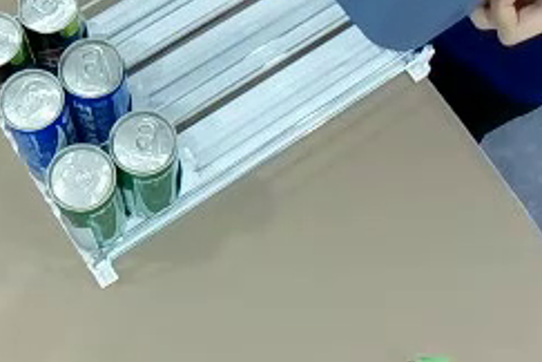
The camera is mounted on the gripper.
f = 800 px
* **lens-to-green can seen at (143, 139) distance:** 597 mm
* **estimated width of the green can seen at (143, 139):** 44 mm
